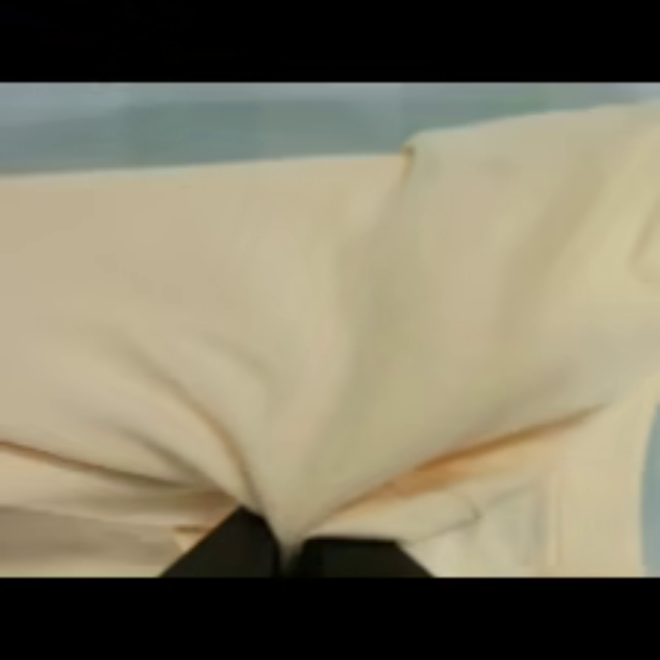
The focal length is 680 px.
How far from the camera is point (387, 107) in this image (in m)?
0.193

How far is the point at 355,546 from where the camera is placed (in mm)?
144

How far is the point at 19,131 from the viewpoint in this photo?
0.655 ft

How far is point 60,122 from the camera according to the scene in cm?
20.0

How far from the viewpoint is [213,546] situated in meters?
0.144

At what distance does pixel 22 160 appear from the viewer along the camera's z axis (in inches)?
7.91

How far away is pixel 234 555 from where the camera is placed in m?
0.140

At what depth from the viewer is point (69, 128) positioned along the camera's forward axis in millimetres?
200
